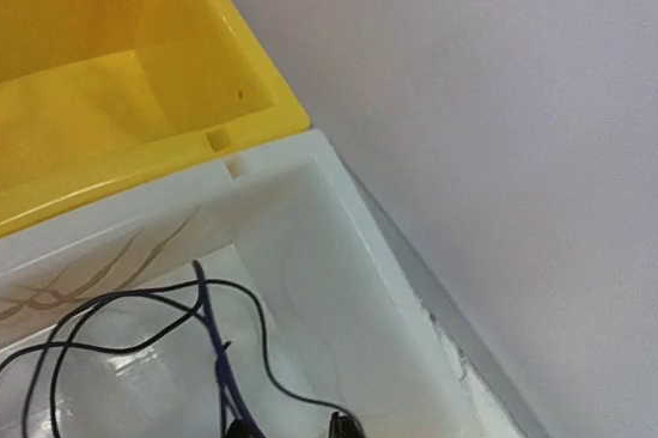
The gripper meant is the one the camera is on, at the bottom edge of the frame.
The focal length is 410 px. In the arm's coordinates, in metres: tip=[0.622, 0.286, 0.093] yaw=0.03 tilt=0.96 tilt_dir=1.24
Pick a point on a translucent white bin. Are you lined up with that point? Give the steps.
Translucent white bin: at (272, 217)
Where the gripper would land, going straight down: (211, 421)
Error right in the picture ≈ 0.007 m
Error up in the picture ≈ 0.073 m
Picture right, in the arm's axes = (cos(yaw), sin(yaw)) = (cos(0.03), sin(0.03)) = (1.000, 0.030)
Picture up, in the arm's axes = (-sin(yaw), cos(yaw)) = (-0.030, 1.000)
Move = error right * picture right + error up * picture up = 0.007 * (1.000, 0.030) + 0.073 * (-0.030, 1.000) = (0.005, 0.073) m
New position = tip + move = (0.622, 0.286) + (0.005, 0.073) = (0.627, 0.359) m
Length of the move = sqrt(0.005^2 + 0.073^2) = 0.073 m
Lined up (within 0.02 m)? 0.073 >= 0.02, so no
